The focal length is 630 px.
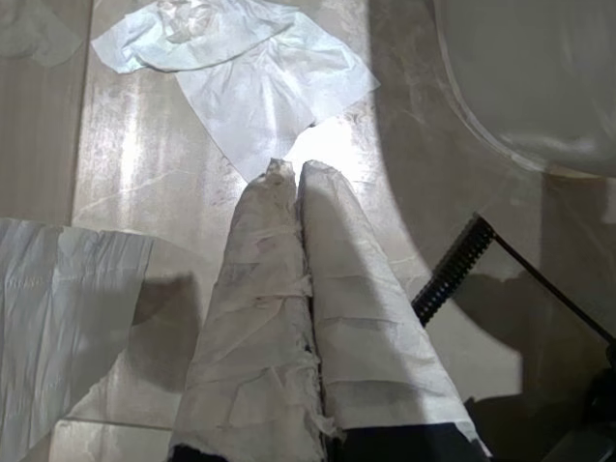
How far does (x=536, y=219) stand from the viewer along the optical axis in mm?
635

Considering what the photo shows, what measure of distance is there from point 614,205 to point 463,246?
155 mm

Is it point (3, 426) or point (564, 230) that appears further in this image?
point (564, 230)

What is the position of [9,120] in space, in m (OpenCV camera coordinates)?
(-0.212, -0.078, 0.423)

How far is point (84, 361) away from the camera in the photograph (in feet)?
1.11

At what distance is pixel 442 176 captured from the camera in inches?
24.62

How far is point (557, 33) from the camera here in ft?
1.50

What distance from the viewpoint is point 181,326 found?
1.996ft

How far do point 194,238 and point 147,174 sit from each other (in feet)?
0.25

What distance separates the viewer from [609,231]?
644 millimetres

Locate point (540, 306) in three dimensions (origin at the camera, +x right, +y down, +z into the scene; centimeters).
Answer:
(21.9, 7.3, 63.3)

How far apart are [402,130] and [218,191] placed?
7.40 inches

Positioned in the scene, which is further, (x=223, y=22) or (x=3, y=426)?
(x=223, y=22)

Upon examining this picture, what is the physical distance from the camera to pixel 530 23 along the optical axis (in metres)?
0.48

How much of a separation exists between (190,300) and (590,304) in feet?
1.26

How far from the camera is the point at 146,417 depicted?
60.4cm

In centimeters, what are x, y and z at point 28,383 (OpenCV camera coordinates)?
(-11.4, 6.2, 24.5)

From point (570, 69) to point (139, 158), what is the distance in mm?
374

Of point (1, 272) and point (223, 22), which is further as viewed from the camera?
point (223, 22)

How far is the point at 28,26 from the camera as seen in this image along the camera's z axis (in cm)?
44.0

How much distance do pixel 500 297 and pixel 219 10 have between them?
38.3cm
